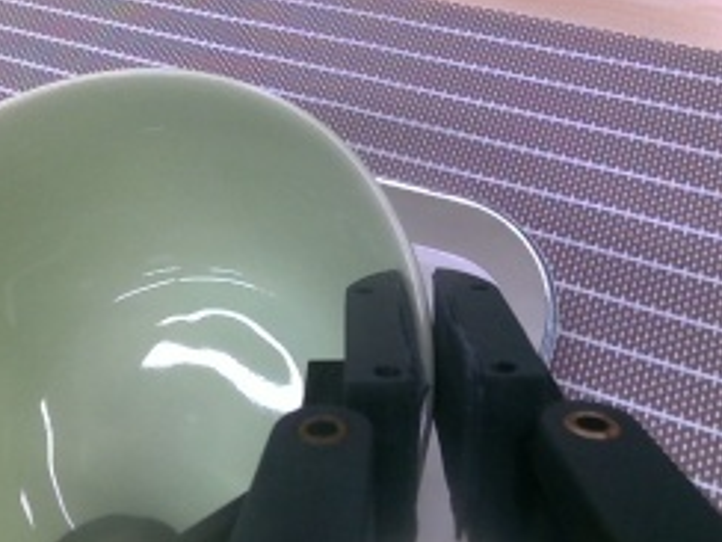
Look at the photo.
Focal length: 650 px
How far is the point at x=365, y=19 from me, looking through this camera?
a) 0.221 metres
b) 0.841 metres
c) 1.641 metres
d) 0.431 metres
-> a
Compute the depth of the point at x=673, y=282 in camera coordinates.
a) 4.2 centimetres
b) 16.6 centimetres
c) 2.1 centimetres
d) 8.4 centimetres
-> b
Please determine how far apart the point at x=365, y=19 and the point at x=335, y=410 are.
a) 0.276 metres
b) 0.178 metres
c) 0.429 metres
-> b
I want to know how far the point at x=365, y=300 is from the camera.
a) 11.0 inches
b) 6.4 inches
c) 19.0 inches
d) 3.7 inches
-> d
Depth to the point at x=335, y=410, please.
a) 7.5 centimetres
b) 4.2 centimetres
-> a
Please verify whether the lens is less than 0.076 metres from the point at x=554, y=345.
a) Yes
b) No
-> b
